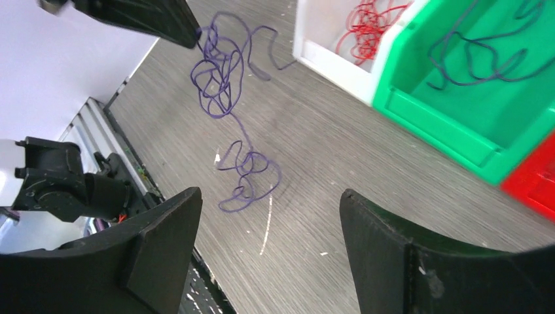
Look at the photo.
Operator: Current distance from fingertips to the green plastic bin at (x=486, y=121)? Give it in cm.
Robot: 22 centimeters.
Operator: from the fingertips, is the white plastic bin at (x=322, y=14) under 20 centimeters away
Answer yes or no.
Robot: No.
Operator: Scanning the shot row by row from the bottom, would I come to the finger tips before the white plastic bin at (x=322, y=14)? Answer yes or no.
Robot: Yes.
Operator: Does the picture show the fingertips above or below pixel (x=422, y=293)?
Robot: Above.
